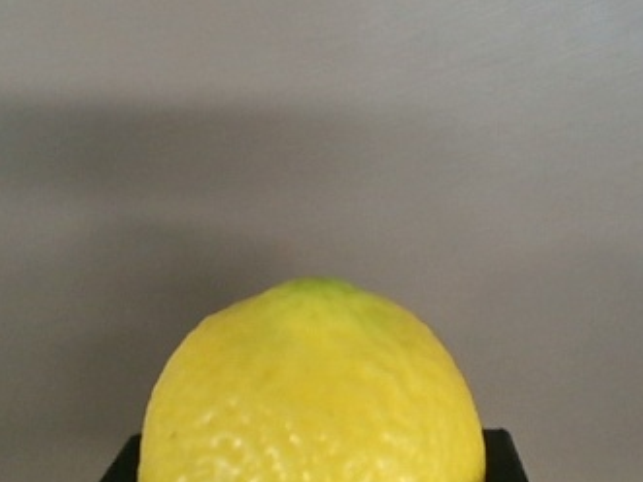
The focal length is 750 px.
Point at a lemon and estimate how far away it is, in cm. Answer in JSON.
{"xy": [311, 475], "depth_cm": 11.3}
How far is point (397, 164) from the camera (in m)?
0.231
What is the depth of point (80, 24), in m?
0.223
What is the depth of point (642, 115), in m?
0.228
